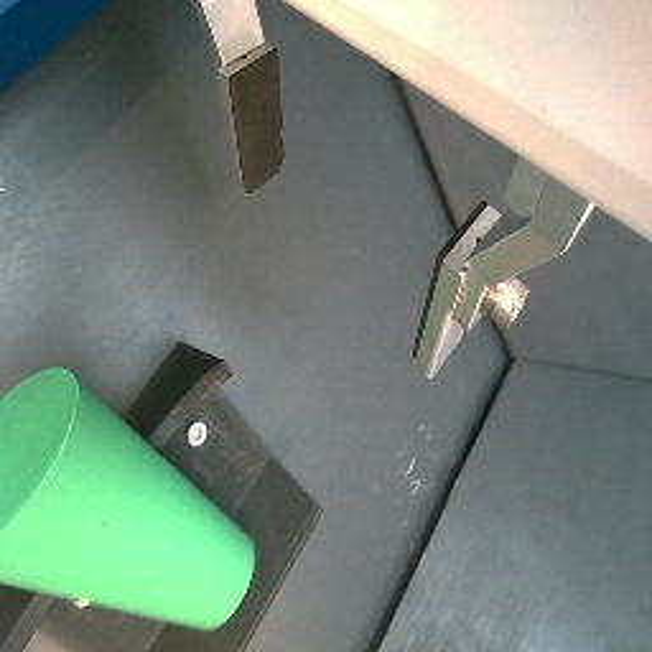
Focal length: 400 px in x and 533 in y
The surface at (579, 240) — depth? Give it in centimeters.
31.8
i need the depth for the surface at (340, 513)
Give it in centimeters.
28.5
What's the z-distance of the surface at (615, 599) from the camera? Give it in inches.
11.9
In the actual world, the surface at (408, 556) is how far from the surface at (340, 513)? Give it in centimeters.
8.1
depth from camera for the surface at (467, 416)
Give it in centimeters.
35.6
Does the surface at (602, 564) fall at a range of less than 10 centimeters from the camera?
No.
